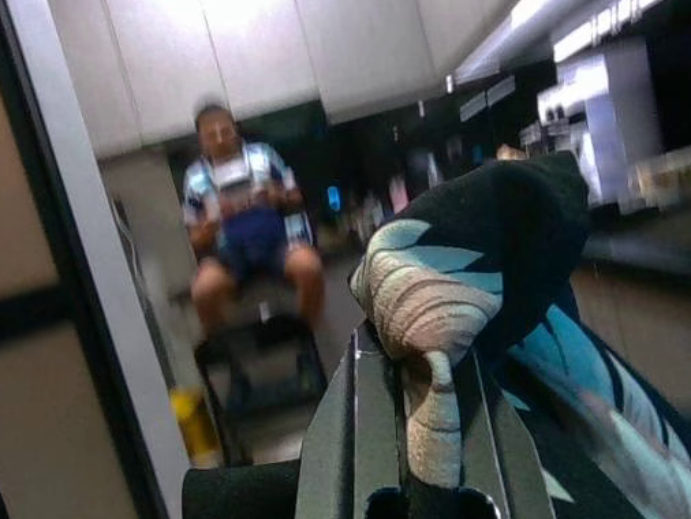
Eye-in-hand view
From this vantage point, how far off is the spot at pixel (x=302, y=465) (mm)?

Approximately 73mm

distance from the patterned cloth near (x=466, y=280) to the spot at pixel (x=564, y=353) (mm)?

Approximately 50mm

Tell me if the spot at pixel (x=402, y=383) is nearer to the camera than 44mm. Return a boolean.

False

Distance of the spot at pixel (x=45, y=251) from the lens (mm)?

Approximately 965mm

